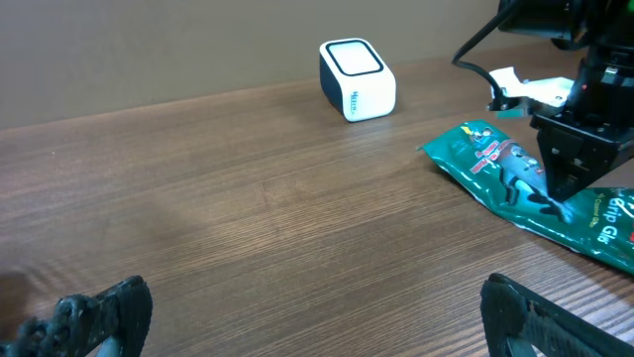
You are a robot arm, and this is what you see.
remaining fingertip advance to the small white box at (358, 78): 40.8 centimetres.
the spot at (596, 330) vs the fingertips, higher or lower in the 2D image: Lower.
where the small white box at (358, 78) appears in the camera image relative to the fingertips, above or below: Above.
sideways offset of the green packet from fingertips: Right by 24.7 centimetres.
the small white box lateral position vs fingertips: Right by 5.6 centimetres.
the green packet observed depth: 29.2 centimetres.
